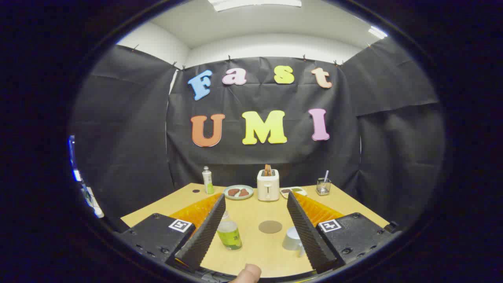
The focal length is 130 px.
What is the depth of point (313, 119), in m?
0.943
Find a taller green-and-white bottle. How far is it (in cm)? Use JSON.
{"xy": [207, 180], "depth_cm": 74.5}
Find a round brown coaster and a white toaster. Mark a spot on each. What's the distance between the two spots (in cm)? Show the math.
Round brown coaster: at (270, 226), depth: about 41.1 cm
White toaster: at (268, 184), depth: about 66.9 cm
Difference in the image plane: about 13.3 cm
Depth difference = 66.9 - 41.1 = 25.8 cm
Total distance = sqrt(difference in the image plane^2 + depth difference^2) = sqrt(13.3^2 + 25.8^2) = 29.0 cm
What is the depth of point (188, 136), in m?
0.997
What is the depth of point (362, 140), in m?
0.831
